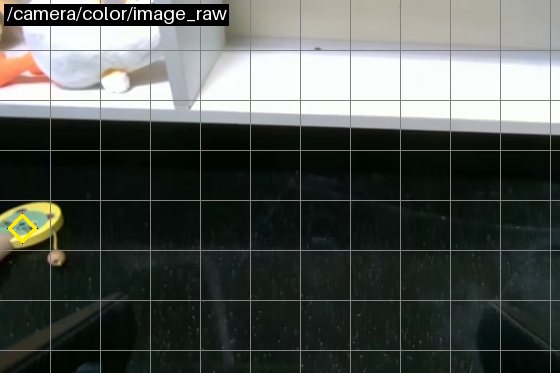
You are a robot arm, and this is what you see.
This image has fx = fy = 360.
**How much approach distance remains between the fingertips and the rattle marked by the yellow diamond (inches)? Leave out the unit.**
6.4

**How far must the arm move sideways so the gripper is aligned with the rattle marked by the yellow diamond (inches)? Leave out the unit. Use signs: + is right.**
-9.1

